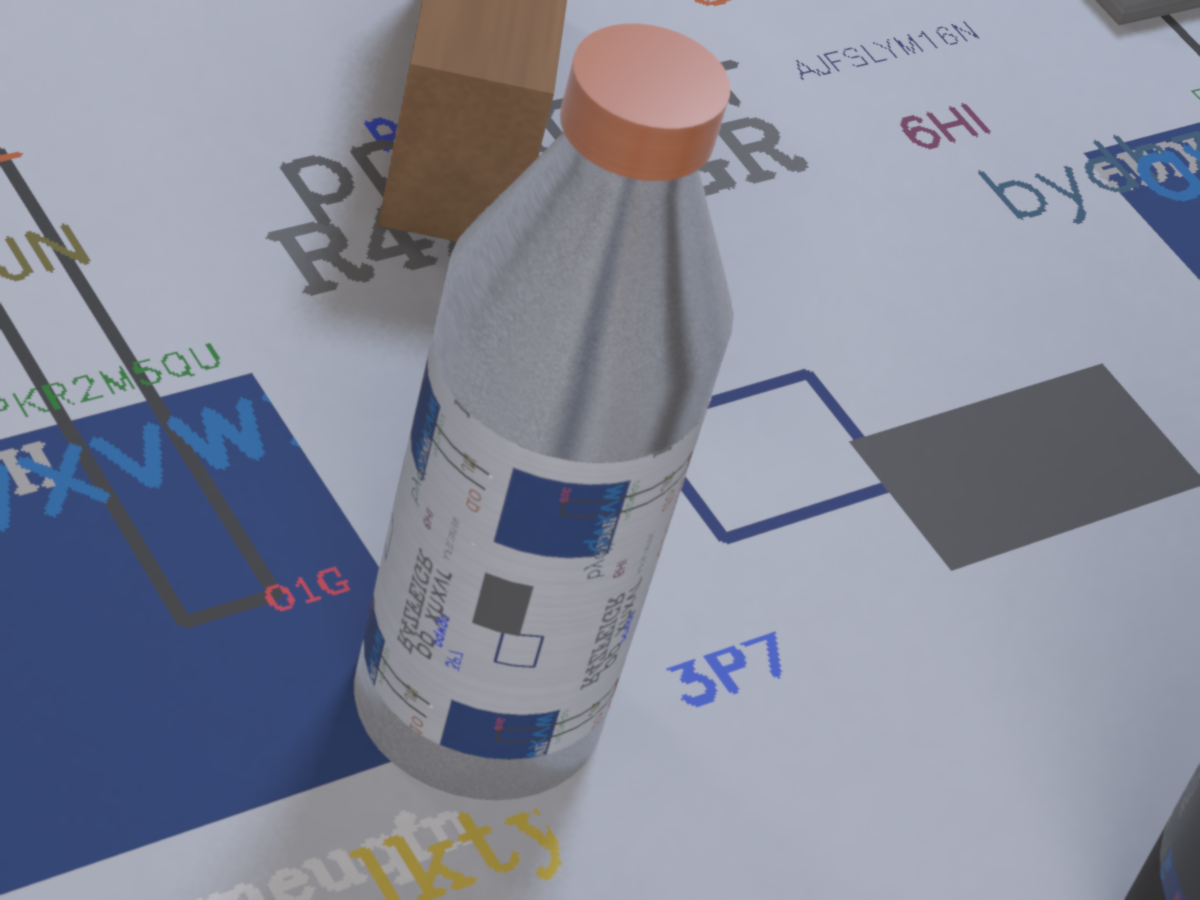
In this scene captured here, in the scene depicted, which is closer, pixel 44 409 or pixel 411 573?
pixel 411 573

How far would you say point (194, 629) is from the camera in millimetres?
695

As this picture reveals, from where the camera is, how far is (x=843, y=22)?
90.4cm

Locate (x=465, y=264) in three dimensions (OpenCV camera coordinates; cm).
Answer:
(-2.6, -3.6, 59.7)

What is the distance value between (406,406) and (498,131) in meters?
0.076

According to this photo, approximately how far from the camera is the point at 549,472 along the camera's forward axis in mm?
602

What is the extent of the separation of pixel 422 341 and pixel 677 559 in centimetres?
9.1

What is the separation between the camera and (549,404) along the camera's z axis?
0.590 m

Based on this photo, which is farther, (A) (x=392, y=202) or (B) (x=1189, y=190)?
(B) (x=1189, y=190)

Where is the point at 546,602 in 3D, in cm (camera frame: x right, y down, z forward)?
(-1.1, 3.2, 63.0)

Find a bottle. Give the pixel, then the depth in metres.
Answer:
[553,431], 0.594 metres

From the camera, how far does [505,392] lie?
59.3 centimetres

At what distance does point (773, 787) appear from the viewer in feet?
2.289

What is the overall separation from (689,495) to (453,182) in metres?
0.106

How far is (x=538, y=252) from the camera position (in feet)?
1.905

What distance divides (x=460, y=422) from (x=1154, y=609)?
0.232 metres

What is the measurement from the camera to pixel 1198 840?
0.632 metres
